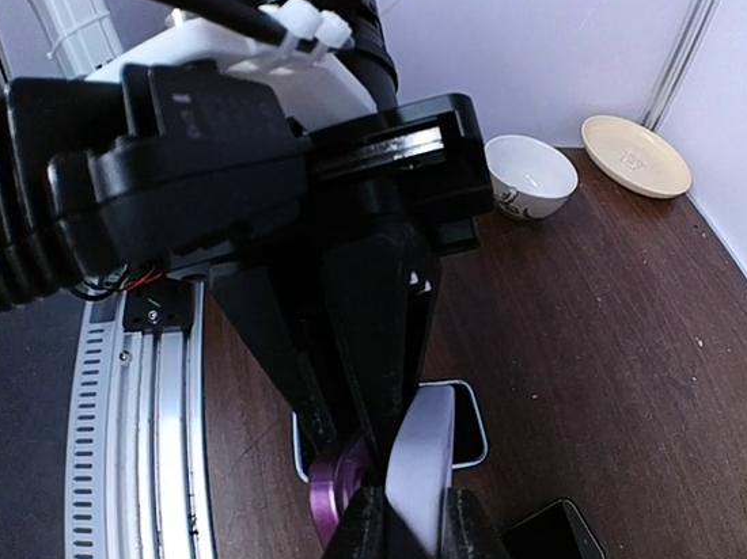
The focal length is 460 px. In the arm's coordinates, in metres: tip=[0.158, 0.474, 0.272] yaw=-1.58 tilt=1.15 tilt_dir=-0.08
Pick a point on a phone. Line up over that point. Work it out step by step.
Phone: pixel (424, 466)
Spot straight below the gripper: (417, 511)
Error right in the picture ~ 0.000 m
Error up in the picture ~ 0.007 m
Picture right, in the arm's axes = (cos(yaw), sin(yaw)) = (cos(-1.58), sin(-1.58)) = (-0.009, -1.000)
Picture up, in the arm's axes = (-sin(yaw), cos(yaw)) = (1.000, -0.009)
Move = error right * picture right + error up * picture up = 0.000 * (-0.009, -1.000) + 0.007 * (1.000, -0.009) = (0.007, 0.000) m
Goal = tip + move = (0.158, 0.474) + (0.007, 0.000) = (0.165, 0.474) m
Distance to move = sqrt(0.007**2 + 0.000**2) = 0.007 m
Lined up already (within 0.02 m)? 0.007 < 0.02, so yes
